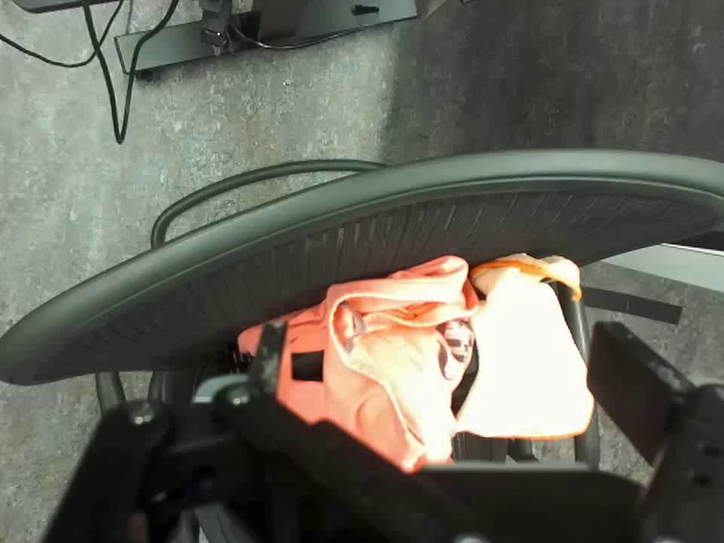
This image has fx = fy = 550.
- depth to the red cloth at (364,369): 0.38 m.
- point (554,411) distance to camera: 0.49 m.
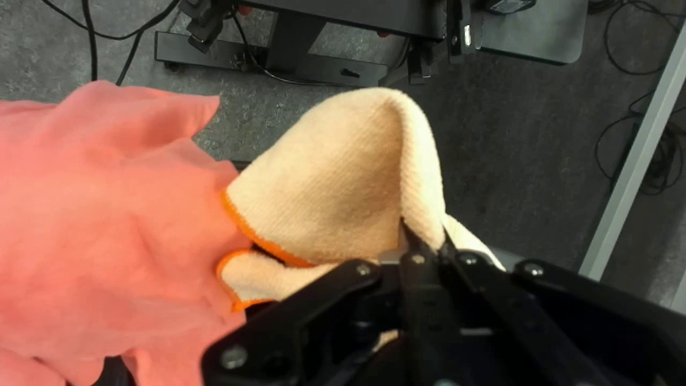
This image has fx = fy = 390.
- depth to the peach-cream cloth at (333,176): 0.16 m.
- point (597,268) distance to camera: 1.30 m.
